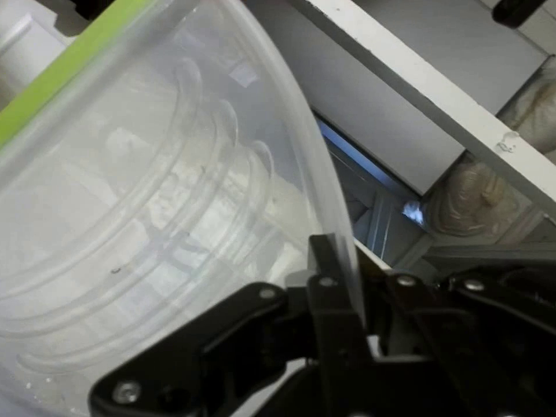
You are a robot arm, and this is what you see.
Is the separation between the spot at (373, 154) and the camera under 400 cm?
Yes.
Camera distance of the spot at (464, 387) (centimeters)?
Estimated at 7.9 cm.
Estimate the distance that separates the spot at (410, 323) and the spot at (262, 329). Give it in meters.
Approximately 0.038 m.
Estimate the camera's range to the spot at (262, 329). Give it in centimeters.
Approximately 11.3 cm.
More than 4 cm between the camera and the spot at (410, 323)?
Yes.
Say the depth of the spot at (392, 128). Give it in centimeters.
Somewhere near 215.5 cm.
